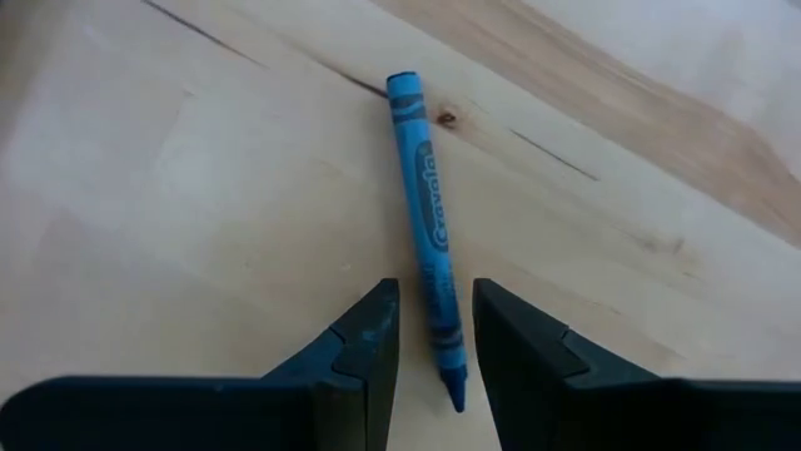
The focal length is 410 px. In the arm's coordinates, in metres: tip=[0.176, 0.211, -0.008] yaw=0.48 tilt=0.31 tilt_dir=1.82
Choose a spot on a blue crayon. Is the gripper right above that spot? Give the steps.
Blue crayon: pixel (427, 238)
Spot straight below the gripper: (440, 299)
Error right in the picture: about -0.004 m
Error up in the picture: about 0.017 m
Picture right, in the arm's axes = (cos(yaw), sin(yaw)) = (cos(0.48), sin(0.48)) = (0.887, 0.462)
Picture up, in the arm's axes = (-sin(yaw), cos(yaw)) = (-0.462, 0.887)
Move = error right * picture right + error up * picture up = -0.004 * (0.887, 0.462) + 0.017 * (-0.462, 0.887) = (-0.011, 0.013) m
Target = tip + move = (0.176, 0.211) + (-0.011, 0.013) = (0.165, 0.224) m
Distance to move = sqrt((-0.011)^2 + 0.013^2) = 0.017 m
Lined up (within 0.02 m)? 0.017 < 0.02, so yes
